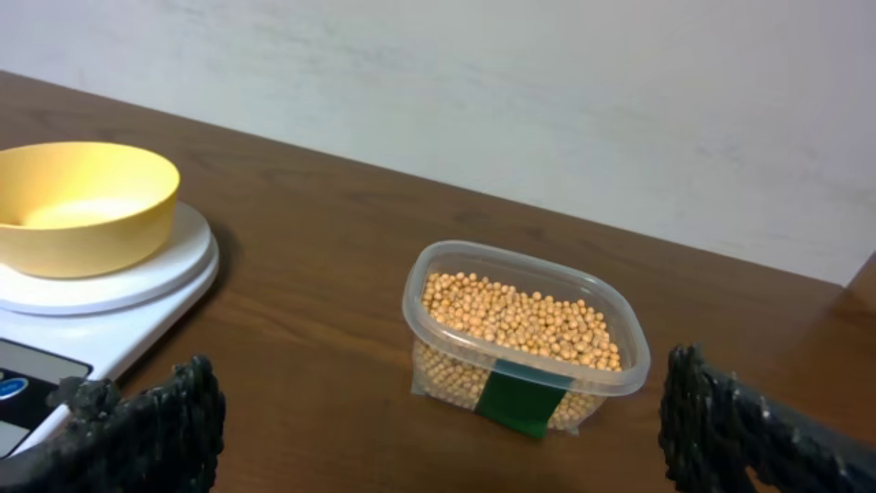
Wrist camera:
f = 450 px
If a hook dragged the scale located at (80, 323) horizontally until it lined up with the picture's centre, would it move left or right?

right

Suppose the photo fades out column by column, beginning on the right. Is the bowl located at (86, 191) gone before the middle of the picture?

no

